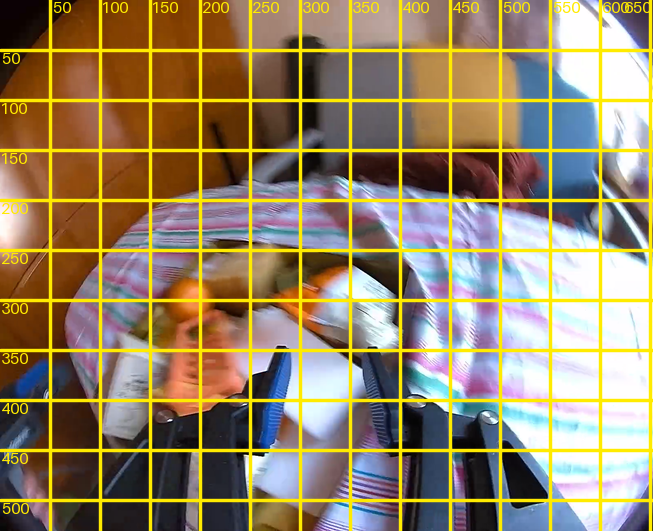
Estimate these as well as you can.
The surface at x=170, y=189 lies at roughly 83.3 centimeters from the camera.
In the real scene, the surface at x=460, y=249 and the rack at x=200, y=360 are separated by 31.0 centimeters, point to point.
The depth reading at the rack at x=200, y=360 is 17.2 centimeters.
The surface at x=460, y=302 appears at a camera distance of 23.1 centimeters.
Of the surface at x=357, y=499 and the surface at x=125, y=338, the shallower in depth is the surface at x=357, y=499.
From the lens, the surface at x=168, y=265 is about 39.7 centimeters away.
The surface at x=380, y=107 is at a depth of 72.1 centimeters.
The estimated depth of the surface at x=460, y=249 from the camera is 28.5 centimeters.
